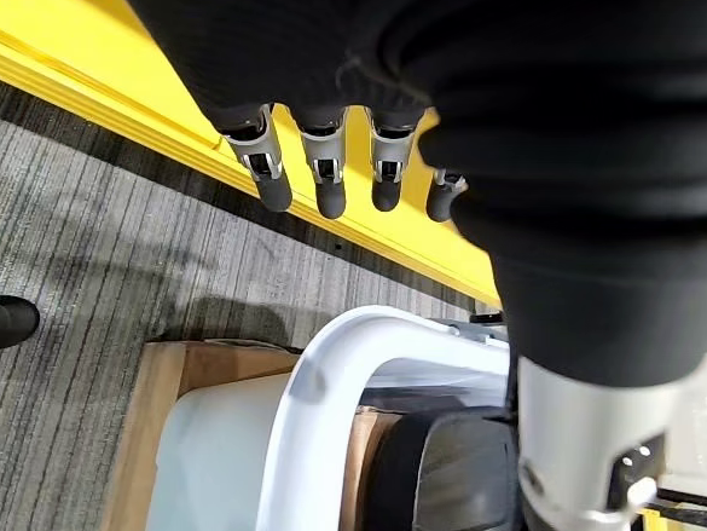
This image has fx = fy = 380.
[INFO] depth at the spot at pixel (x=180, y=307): 545 millimetres.
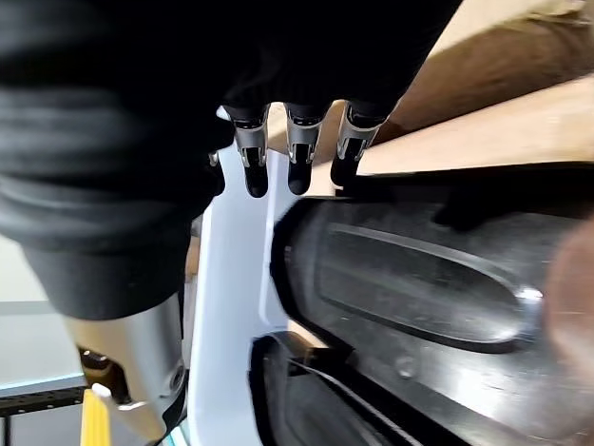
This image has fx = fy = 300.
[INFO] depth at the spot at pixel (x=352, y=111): 122 millimetres.
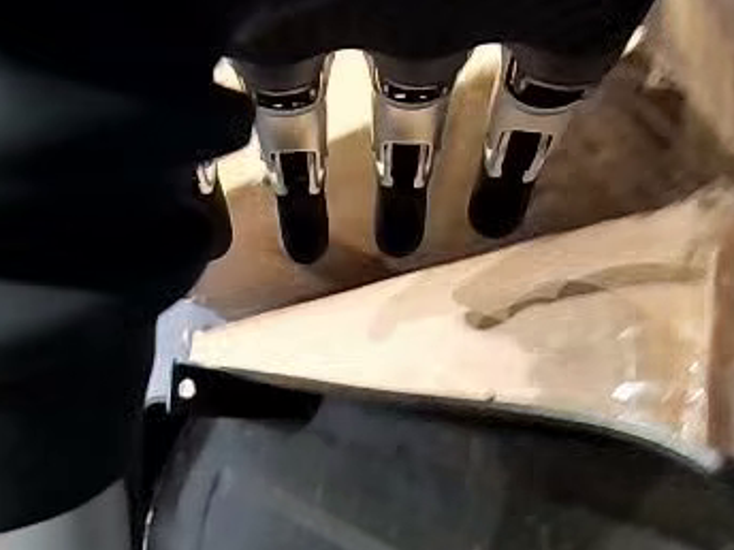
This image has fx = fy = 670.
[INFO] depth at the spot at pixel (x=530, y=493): 144 millimetres.
